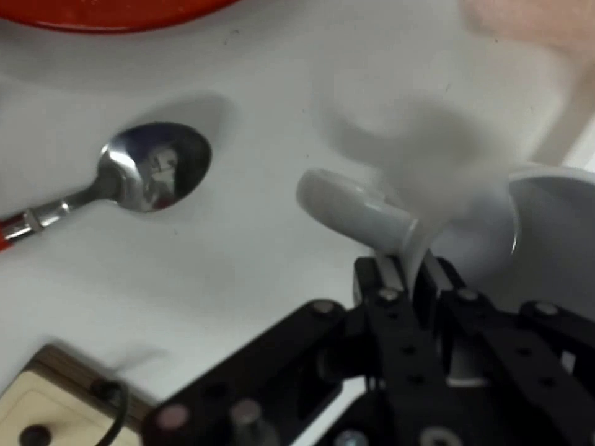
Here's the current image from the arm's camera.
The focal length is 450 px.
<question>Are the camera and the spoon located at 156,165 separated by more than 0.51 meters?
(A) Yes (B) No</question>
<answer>(B)</answer>
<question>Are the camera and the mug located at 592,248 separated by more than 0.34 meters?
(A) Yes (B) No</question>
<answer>(B)</answer>
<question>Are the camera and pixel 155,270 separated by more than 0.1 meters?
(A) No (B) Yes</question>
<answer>(B)</answer>
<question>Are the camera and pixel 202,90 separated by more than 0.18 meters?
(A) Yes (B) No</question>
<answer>(A)</answer>
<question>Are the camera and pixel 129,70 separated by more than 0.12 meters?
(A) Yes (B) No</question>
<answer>(A)</answer>
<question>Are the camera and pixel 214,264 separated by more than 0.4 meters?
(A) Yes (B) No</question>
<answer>(B)</answer>
